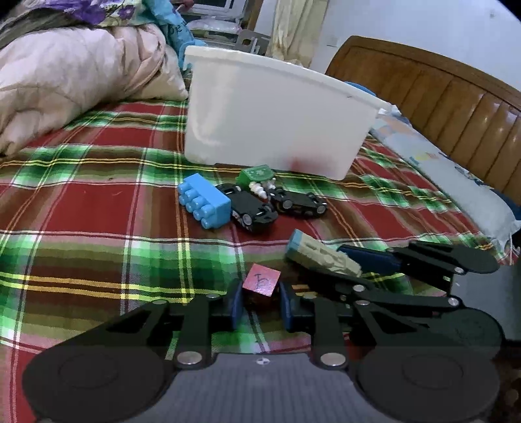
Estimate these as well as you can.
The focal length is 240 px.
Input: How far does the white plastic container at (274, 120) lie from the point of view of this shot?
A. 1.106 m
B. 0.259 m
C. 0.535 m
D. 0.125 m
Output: B
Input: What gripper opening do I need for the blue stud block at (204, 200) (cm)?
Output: 2.9 cm
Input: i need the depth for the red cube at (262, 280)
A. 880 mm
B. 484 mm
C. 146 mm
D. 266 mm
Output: C
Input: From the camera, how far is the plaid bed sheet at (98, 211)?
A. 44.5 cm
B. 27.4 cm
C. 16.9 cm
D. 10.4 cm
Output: C
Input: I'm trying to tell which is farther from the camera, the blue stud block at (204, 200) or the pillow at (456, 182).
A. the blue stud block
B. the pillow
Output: B
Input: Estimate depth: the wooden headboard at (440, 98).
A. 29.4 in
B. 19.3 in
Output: A
